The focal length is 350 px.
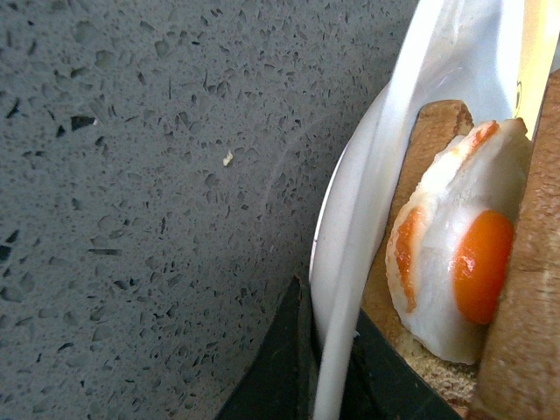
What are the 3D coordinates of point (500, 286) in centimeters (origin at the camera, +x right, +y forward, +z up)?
(5.5, 8.5, -1.8)

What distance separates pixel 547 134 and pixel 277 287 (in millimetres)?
86

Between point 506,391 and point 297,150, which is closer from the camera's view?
point 506,391

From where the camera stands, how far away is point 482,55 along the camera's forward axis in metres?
0.131

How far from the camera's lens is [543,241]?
0.267ft

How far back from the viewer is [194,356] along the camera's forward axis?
3.51 inches

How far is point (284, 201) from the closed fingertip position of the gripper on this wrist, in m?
0.026

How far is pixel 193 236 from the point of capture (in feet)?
0.275

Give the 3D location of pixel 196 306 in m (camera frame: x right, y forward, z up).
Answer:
(-0.021, 0.087, -0.023)

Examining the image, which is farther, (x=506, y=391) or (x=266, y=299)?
(x=266, y=299)

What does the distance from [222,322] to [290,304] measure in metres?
0.020

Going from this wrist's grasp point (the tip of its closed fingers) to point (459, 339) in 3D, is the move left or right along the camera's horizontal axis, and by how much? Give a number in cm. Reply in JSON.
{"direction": "right", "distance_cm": 3.9}

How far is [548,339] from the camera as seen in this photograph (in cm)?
7.4

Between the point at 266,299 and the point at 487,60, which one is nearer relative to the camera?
the point at 266,299

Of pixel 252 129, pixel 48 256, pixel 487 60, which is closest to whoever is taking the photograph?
pixel 48 256

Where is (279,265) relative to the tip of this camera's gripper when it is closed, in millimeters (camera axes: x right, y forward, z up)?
(-9, 5, 6)

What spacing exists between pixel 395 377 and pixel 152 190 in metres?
0.061

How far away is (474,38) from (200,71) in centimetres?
10.3

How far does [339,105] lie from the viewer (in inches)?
4.59

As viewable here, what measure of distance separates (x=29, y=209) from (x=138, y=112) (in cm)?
2.7

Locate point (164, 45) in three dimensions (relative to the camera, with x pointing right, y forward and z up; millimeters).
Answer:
(-24, 73, 35)

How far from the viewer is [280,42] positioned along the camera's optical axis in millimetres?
93

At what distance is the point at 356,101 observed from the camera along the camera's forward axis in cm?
12.4

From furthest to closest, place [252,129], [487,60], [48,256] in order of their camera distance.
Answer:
[487,60], [252,129], [48,256]

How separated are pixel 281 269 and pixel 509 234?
6.3 cm

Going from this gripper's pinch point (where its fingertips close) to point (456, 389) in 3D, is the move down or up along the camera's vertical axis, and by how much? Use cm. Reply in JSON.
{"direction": "down", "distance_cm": 2.7}

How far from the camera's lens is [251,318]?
0.101m
